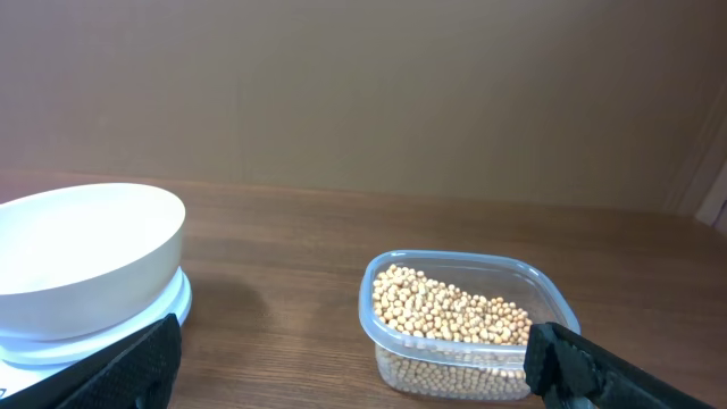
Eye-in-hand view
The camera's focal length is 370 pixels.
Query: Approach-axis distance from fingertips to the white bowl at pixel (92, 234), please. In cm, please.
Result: Something like 24.2 centimeters.
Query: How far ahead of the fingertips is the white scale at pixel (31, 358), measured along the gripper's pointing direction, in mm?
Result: 116 millimeters more.
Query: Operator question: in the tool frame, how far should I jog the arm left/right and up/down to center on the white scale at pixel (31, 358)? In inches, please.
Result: Go 9.2 inches to the left and 5.3 inches down.
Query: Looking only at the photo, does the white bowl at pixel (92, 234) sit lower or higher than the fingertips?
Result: In the photo, the white bowl at pixel (92, 234) appears higher than the fingertips.
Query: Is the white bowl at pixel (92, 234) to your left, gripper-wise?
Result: Yes
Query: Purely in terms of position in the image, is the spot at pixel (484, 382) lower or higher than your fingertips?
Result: The spot at pixel (484, 382) is lower in the image.
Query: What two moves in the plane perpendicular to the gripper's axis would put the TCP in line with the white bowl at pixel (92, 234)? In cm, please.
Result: To center the white bowl at pixel (92, 234) on the tool axis, the gripper moves 26.6 centimeters to the left and 10.6 centimeters down.
